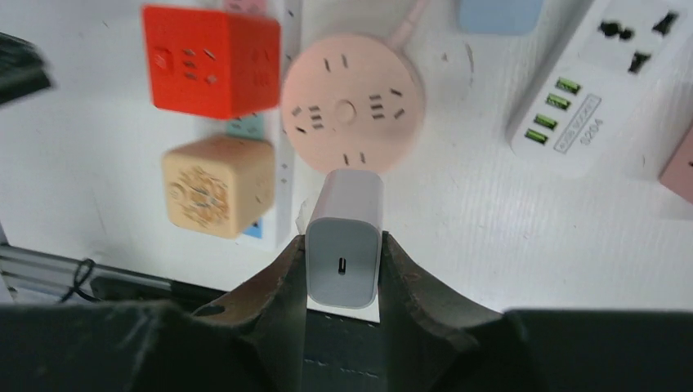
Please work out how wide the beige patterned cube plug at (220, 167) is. 0.075 m
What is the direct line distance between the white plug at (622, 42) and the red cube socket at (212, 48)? 0.218 m
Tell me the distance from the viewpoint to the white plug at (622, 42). 0.183 m
